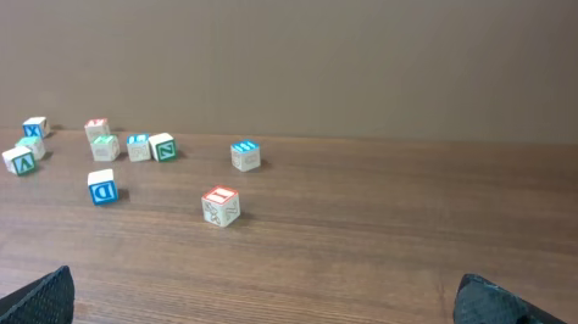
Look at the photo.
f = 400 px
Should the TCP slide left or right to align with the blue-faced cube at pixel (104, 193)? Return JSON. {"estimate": "left"}
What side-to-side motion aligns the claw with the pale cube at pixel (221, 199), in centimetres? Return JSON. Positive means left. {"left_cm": 4.9}
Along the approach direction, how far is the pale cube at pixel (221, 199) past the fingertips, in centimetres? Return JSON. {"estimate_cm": 29.3}
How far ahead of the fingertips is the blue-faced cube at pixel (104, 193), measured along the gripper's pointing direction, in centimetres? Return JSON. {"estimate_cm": 34.3}
